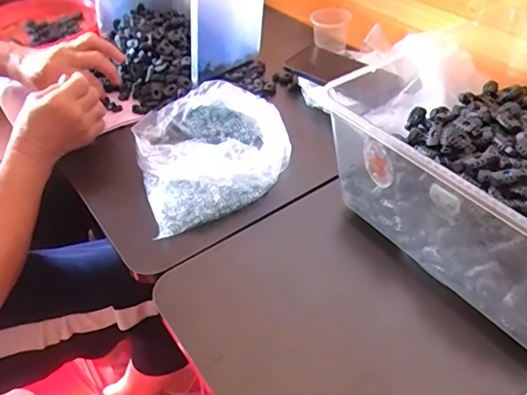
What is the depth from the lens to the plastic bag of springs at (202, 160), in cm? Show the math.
Edges: (143, 183), (285, 127)
Physical size parallel to the image plane: about 18.7 cm
Size in pixels = sqrt((285 - 143)^2 + (183 - 127)^2) = 153 px
Focal length: about 480 px
Distance from the camera = focal length * physical size / size in pixels = 480 * 18.7 / 153 = 58.7 cm
